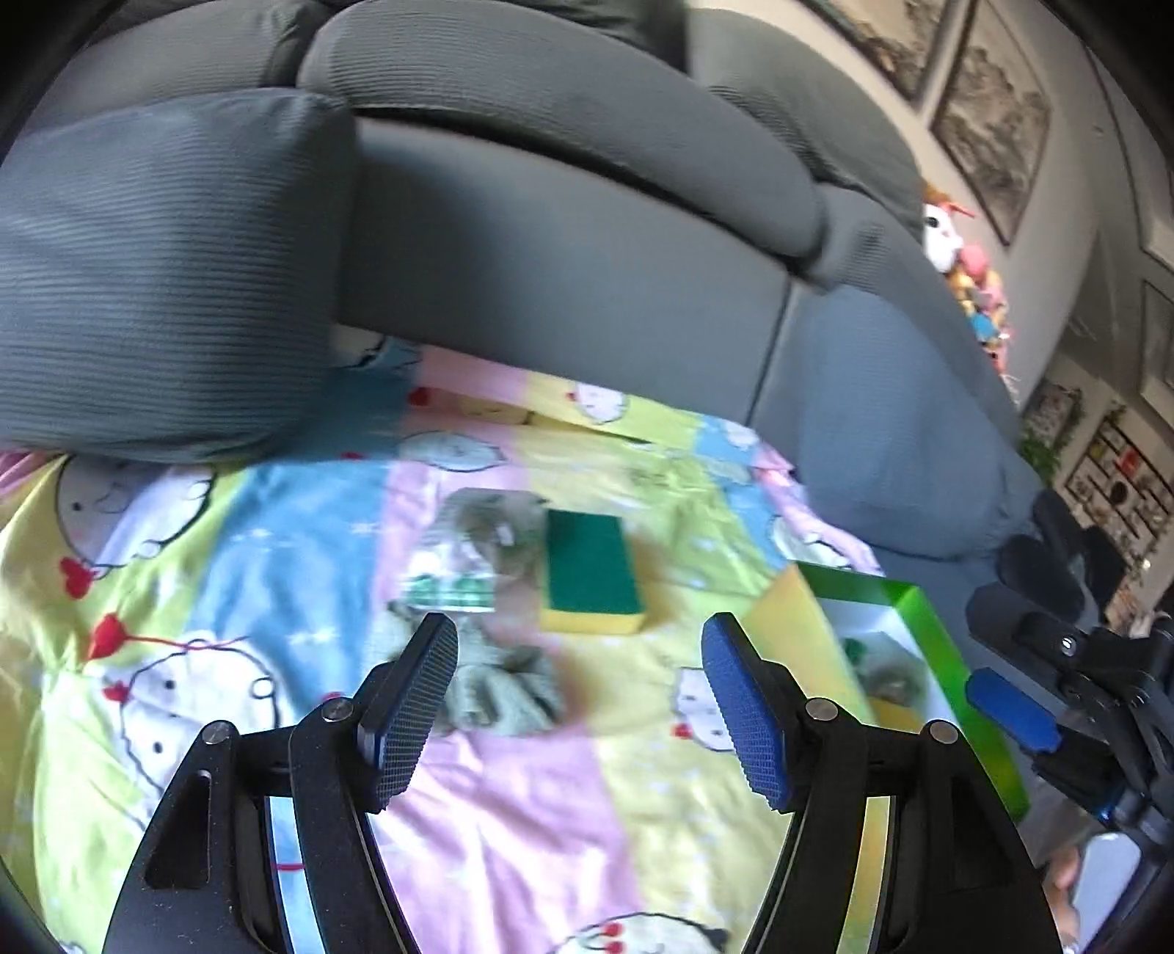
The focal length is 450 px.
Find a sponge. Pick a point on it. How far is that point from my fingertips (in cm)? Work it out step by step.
Where the fingertips would meet: pixel (581, 620), depth ≈ 13.1 cm
Sponge: pixel (588, 584), depth ≈ 28.4 cm
Forward = object depth - fingertip depth = 28.4 - 13.1 = 15.3 cm
Right of the fingertips ≈ 0.4 cm
Down from the fingertips ≈ 1.7 cm
Straight-line distance = √(forward² + right² + down²) = √(15.3² + 0.4² + 1.7²) = 15.4 cm
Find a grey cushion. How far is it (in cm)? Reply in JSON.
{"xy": [674, 137], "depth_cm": 39.0}
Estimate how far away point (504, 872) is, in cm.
15.1
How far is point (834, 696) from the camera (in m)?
0.225
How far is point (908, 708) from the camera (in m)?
0.255
